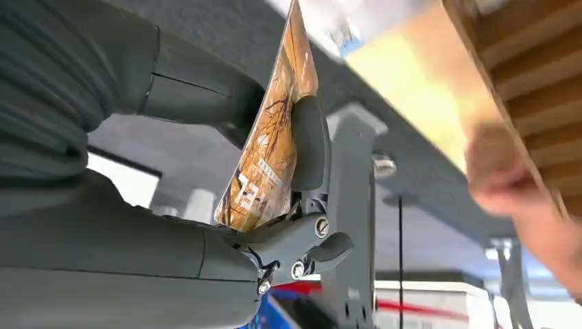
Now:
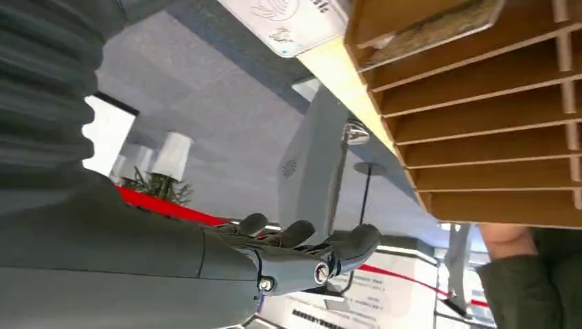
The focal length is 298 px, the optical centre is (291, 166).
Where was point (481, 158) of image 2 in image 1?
out of view
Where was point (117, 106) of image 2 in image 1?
[141, 170]
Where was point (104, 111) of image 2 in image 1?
[130, 176]
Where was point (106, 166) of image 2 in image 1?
hidden
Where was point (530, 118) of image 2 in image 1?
out of view
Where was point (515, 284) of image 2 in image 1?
out of view
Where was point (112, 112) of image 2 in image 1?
[137, 176]
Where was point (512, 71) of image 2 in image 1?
out of view
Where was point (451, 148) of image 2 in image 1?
out of view
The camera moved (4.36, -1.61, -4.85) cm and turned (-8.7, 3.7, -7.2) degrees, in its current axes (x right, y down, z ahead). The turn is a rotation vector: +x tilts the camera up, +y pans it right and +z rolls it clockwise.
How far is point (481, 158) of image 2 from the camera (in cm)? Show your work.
In image 1: out of view, so can't triangulate
Depth by eye ≈ 20.0 cm
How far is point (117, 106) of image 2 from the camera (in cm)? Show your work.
In image 1: (141, 170)
Lens distortion: small
Corrected for the turn = (141, 170) rotated by (8.7, -3.7, 7.2) degrees = (117, 103)
Disparity in y = 103 - 106 = -3 px, too small to triangulate
Depth by eye ≈ 249.5 cm
